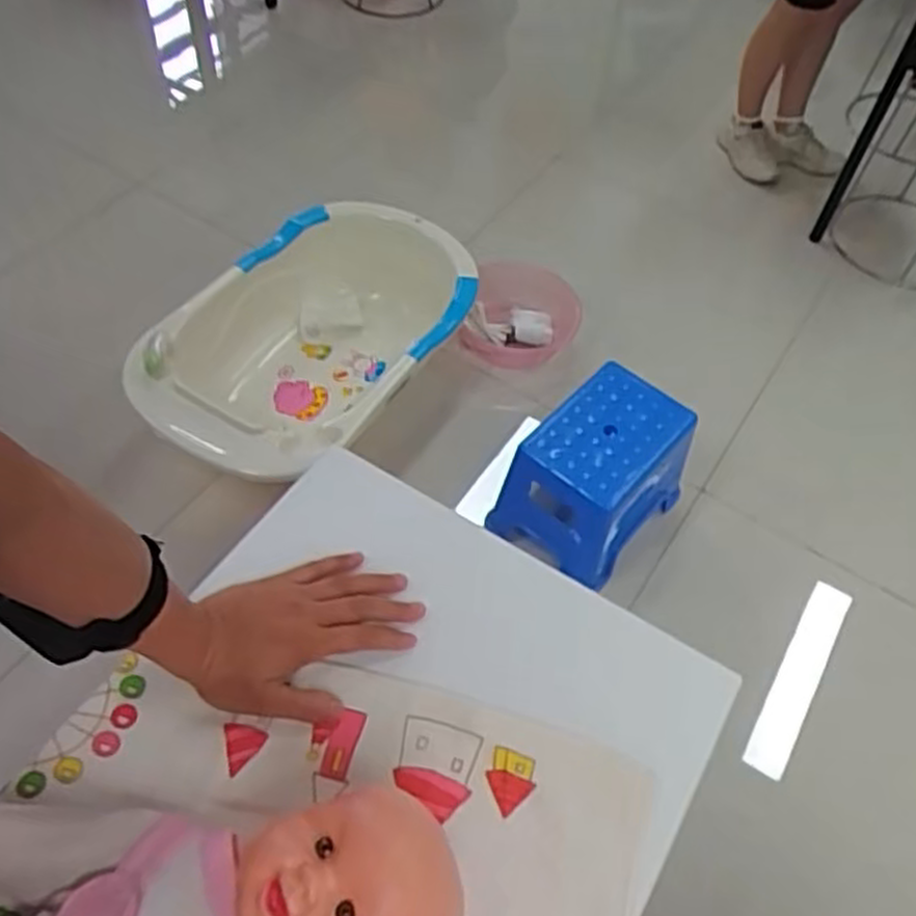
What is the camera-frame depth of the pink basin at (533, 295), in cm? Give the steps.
Edge pixels: (460, 327), (579, 327)
Actual size across the line of sight ≈ 26.3 cm
Size in the image = 579 - 460 = 119 px
Focal length ≈ 820 px
Distance = focal length × actual size / size in the image = 820 × 26.3 / 119 = 181.2 cm
